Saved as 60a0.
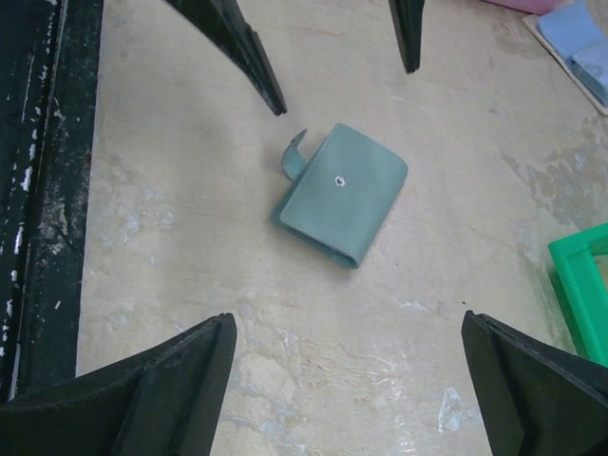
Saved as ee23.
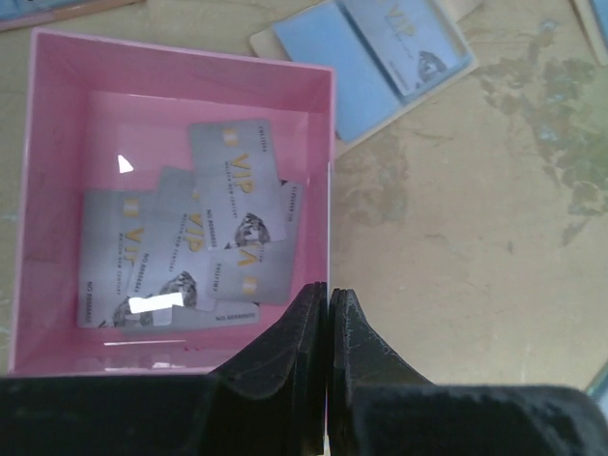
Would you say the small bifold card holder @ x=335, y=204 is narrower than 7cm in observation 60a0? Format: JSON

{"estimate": false}

